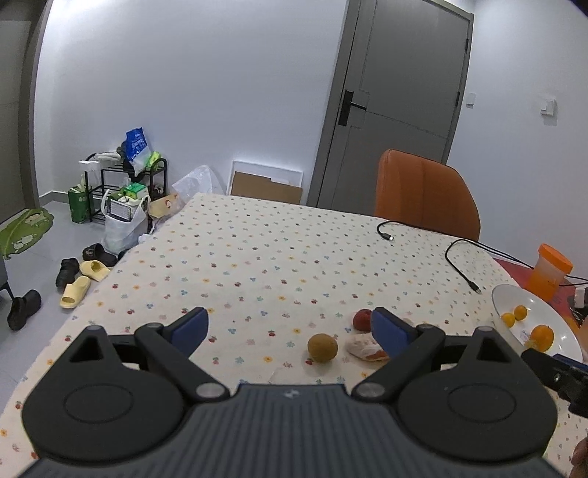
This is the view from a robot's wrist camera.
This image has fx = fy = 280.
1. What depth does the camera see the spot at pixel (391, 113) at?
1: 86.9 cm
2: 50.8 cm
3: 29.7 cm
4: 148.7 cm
4: 148.7 cm
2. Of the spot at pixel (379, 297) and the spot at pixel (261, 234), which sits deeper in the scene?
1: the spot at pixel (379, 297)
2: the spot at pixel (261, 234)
2: the spot at pixel (261, 234)
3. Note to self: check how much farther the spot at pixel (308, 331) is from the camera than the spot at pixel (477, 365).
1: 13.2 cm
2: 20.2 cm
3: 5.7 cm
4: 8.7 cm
2: 20.2 cm
